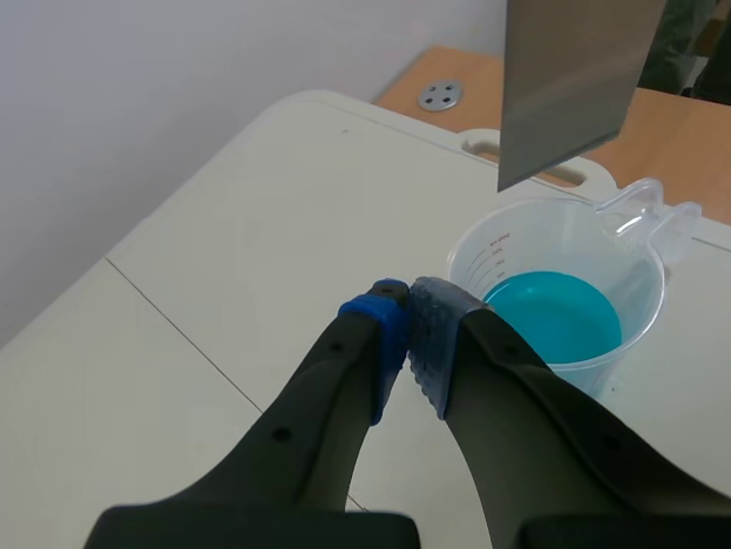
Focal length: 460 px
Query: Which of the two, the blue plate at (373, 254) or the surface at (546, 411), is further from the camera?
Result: Not in this picture
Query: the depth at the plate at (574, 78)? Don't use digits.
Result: Thirteen centimetres
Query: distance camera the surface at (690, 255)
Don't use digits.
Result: Twenty-eight centimetres
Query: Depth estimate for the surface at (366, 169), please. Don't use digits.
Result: Forty centimetres
